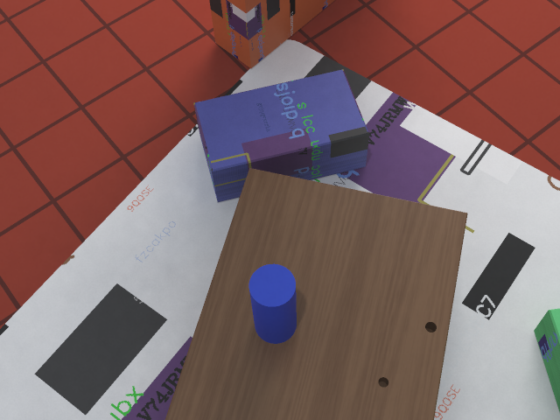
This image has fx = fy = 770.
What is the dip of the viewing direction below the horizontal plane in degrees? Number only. 60
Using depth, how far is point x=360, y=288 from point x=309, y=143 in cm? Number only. 9
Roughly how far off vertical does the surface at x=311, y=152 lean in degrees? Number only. 1
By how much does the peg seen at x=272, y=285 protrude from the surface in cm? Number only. 4
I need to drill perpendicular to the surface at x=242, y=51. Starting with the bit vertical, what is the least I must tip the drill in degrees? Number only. 90
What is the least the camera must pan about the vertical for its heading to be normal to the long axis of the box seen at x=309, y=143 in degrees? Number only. 15
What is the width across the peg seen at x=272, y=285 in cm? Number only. 2
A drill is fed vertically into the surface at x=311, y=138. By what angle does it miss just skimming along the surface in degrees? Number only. 90
